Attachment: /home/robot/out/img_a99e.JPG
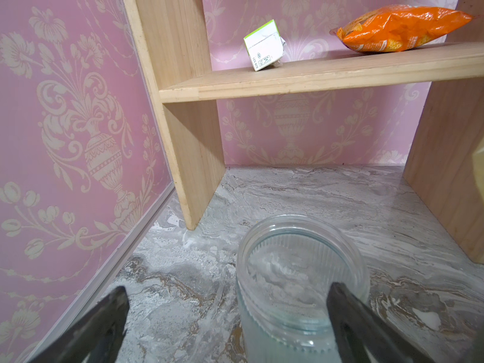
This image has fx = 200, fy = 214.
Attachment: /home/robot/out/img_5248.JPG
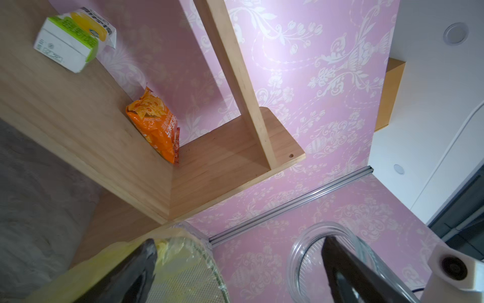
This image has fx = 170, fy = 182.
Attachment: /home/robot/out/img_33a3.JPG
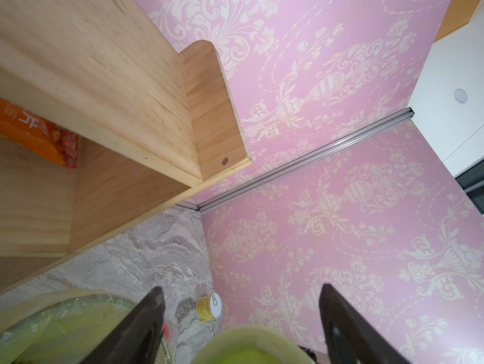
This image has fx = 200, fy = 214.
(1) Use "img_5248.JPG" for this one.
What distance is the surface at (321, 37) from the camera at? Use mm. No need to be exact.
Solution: Roughly 464 mm.
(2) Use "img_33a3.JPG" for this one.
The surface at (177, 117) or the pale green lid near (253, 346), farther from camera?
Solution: Probably the surface at (177, 117).
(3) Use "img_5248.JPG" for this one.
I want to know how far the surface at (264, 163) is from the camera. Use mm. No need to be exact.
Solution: Maybe 307 mm.
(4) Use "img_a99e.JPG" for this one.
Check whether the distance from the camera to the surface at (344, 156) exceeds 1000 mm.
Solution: No
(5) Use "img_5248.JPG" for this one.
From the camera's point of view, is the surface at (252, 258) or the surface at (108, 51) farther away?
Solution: The surface at (252, 258) is further away.
